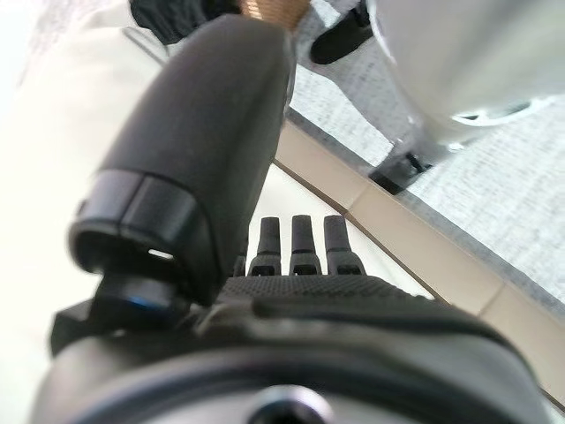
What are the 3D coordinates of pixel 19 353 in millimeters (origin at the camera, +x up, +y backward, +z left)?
(-195, -360, 328)

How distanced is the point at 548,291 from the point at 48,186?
32.77 inches

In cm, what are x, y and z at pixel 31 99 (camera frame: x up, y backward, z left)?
(16.6, -40.1, 34.5)

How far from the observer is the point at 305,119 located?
2.069ft

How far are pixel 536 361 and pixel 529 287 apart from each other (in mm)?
186

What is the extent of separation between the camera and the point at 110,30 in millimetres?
482

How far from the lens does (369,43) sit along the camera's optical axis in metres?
0.561

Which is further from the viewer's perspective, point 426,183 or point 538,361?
point 426,183

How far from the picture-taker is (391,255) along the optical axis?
40.4 centimetres

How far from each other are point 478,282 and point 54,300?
593mm

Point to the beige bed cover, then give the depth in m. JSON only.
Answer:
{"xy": [62, 115], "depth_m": 0.384}

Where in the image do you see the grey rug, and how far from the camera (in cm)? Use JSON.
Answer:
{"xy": [494, 202], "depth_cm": 49.8}

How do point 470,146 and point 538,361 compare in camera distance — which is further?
point 470,146

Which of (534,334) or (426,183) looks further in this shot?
(426,183)

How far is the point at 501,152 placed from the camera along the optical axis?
1.604ft

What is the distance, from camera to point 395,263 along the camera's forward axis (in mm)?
397

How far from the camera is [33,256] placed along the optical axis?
356mm

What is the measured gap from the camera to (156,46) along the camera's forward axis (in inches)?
19.14

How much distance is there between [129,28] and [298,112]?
37.4cm
